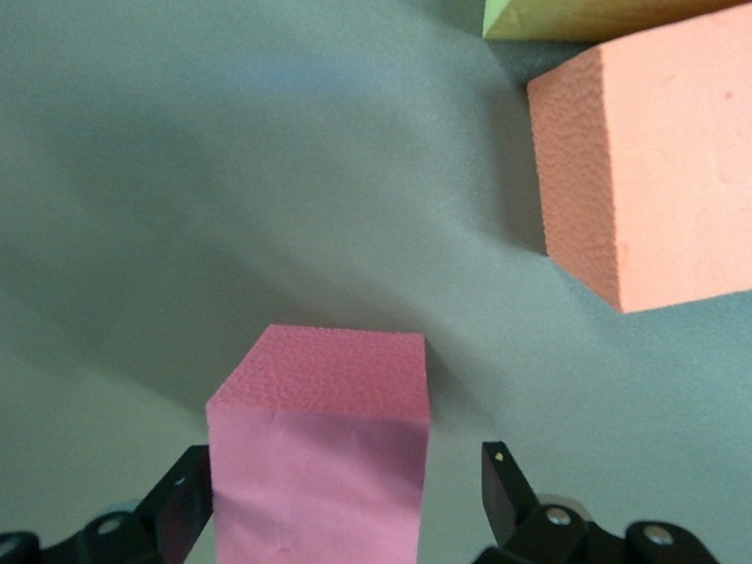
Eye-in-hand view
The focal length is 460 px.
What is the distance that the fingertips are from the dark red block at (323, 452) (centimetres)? 4.9 centimetres.
